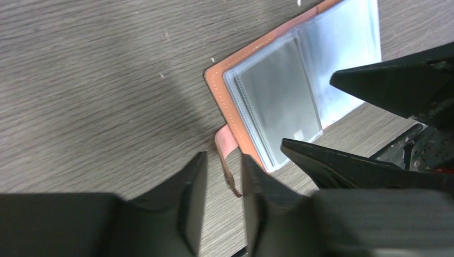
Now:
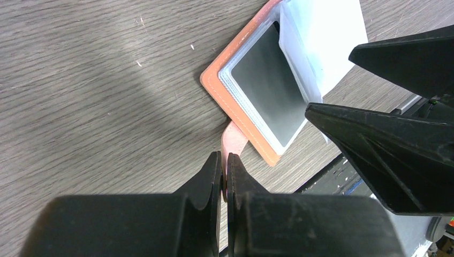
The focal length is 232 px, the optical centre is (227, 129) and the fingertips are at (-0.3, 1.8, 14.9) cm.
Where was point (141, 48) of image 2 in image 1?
[164, 60]
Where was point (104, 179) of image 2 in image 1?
[123, 181]
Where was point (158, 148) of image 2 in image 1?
[175, 155]
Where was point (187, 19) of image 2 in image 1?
[209, 33]
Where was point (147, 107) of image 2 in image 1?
[167, 116]
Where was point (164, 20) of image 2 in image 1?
[188, 34]
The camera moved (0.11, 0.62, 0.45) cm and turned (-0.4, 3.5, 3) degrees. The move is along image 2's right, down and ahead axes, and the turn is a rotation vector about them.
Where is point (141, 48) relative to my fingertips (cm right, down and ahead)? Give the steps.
In image 1: (164, 60)
Lens distortion: small
Corrected for the turn = (164, 60) rotated by (0.4, -3.5, -3) degrees = (145, 61)
Parallax in y = 61 - 48 = 13 px
Pixels from centre = 61 - 129 = -68 px
Depth = (focal length · move down - pixels from centre · move ahead) / parallax = (232 · 0.62 - (-68) · 0.45) / 13 = (143.84 - (-30.6)) / 13 = 174.44 / 13 = 13.4 cm
Right of the camera = (x - centre x) · depth / focal length = (141 - 227) · 13.4 / 232 = -5.0 cm
Down from the camera = (y - centre y) · depth / focal length = (48 - 129) · 13.4 / 232 = -4.7 cm
Offset = (right, down, depth) - fingertips = (-5.0, -4.7, 13.4) - (-0.3, 1.8, 14.9) = (-4.7, -6.5, -1.5) cm
Between the fingers? no
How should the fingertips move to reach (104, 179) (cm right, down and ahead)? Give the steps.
In image 1: (123, 181)
Lens distortion: small
Corrected for the turn = (123, 181) rotated by (0.4, -3.5, -3) degrees = (109, 187)
Parallax in y = 187 - 179 = 8 px, too small to triangulate
Depth by eye ≈ 13.8 cm
Right of the camera = (x - centre x) · depth / focal length = (104 - 227) · 13.8 / 232 = -7.3 cm
Down from the camera = (y - centre y) · depth / focal length = (179 - 129) · 13.8 / 232 = 3.0 cm
Offset = (right, down, depth) - fingertips = (-7.3, 3.0, 13.8) - (-0.3, 1.8, 14.9) = (-7.0, 1.2, -1.1) cm
Between the fingers? no
